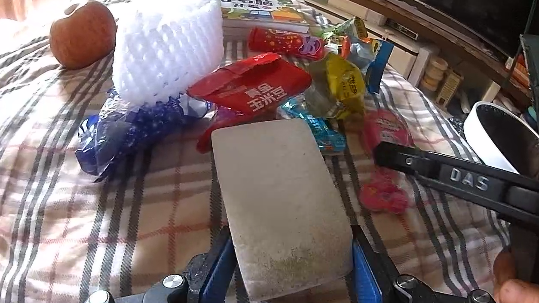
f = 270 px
Which lies at the greater depth: the red snack packet @ (250, 88) or the pink wrapper @ (386, 130)?

The pink wrapper

how far apart the red snack packet @ (250, 88) and the plaid blanket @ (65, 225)

14.9 cm

Which one is less deep in the scene, the flat grey block or the blue crumpled wrapper @ (129, 136)?

The flat grey block

Before I pick it up, is the flat grey block wider than 2 cm? True or false?

True

From this vantage point, how far off is the plaid blanket?

11.9 cm

Any idea how far the apple @ (83, 35) is from the pink wrapper @ (386, 130)?

33.4 cm

